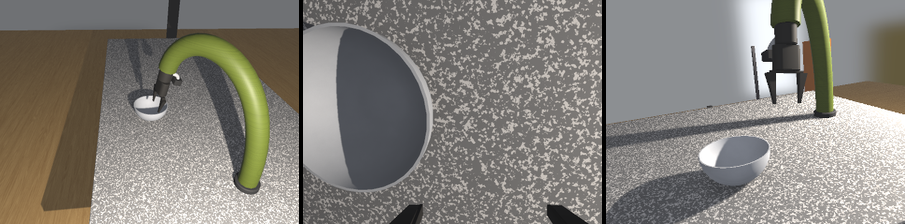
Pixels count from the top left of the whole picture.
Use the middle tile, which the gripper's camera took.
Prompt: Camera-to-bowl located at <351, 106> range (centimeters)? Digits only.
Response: 29.1

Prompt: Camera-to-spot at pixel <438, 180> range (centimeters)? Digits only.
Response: 29.8

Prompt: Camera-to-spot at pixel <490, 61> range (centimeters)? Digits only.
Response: 24.8

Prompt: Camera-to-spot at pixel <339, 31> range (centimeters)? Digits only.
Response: 21.7

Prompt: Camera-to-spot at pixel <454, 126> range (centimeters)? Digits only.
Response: 27.5

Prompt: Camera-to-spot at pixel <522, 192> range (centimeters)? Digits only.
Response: 27.7

